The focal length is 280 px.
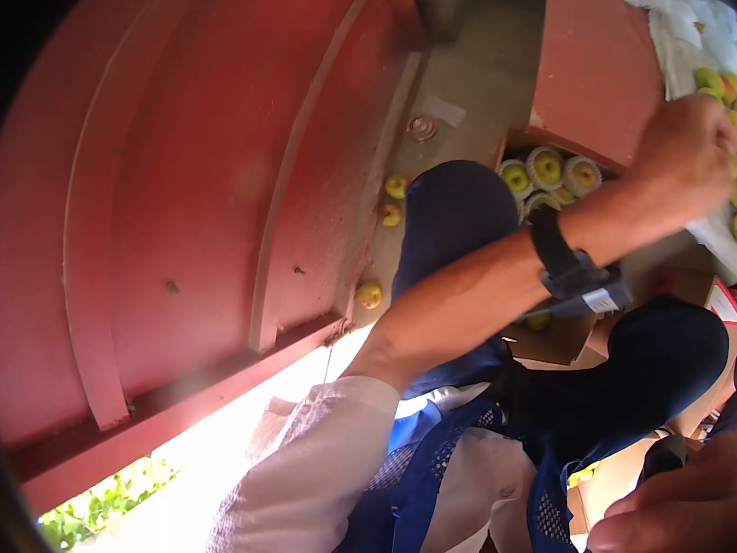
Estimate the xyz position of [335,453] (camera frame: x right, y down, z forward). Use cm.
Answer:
(-2.8, 12.9, 17.9)

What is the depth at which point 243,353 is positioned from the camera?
1.451 ft

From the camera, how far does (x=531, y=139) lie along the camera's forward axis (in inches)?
12.23

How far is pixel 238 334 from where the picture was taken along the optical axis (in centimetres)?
42.8

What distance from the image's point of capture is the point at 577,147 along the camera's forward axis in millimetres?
282

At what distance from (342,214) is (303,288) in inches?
7.76

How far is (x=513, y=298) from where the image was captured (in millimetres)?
173

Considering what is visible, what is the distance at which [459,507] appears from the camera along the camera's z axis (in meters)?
0.18

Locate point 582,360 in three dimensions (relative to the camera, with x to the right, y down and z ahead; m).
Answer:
(0.395, 0.156, 0.398)

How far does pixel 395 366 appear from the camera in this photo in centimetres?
23.6

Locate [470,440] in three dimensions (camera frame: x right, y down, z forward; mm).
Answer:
(110, 185, 264)

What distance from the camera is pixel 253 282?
1.450 ft

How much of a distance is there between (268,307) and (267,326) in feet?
0.12

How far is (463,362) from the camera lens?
12.95 inches
